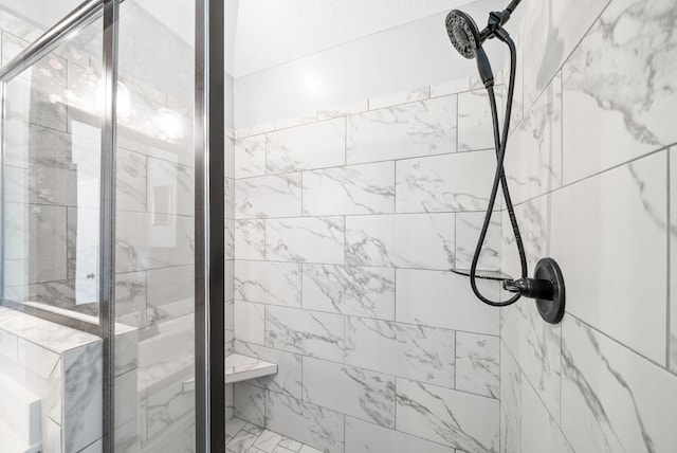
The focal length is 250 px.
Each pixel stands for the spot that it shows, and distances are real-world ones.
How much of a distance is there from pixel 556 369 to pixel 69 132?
103cm

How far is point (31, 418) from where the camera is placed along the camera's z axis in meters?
0.36

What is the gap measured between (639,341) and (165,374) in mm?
720

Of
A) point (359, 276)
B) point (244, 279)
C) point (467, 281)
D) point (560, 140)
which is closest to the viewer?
point (560, 140)

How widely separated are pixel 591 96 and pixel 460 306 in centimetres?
86

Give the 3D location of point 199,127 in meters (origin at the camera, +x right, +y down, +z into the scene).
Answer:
(-0.25, -0.18, 0.45)

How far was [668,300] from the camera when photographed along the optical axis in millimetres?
298

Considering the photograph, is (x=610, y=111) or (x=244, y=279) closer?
(x=610, y=111)

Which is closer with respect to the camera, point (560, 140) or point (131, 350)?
point (131, 350)

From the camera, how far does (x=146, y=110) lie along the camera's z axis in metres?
0.44

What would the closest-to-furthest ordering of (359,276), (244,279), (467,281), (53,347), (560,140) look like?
(53,347) → (560,140) → (467,281) → (359,276) → (244,279)

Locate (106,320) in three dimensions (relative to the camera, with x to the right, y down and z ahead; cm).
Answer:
(-39, 16, 42)

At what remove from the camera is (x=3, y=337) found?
1.08 ft

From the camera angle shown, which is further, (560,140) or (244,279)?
(244,279)

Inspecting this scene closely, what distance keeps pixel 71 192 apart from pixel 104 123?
0.41 feet

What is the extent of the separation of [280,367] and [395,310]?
775mm

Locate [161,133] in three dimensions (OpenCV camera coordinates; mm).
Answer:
(-313, -163, 448)

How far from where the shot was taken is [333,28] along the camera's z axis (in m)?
1.25

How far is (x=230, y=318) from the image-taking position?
1614 mm

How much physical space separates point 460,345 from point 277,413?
3.63ft

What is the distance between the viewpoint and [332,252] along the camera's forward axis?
4.42ft

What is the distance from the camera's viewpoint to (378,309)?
1.24 meters

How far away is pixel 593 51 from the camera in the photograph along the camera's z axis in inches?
17.5
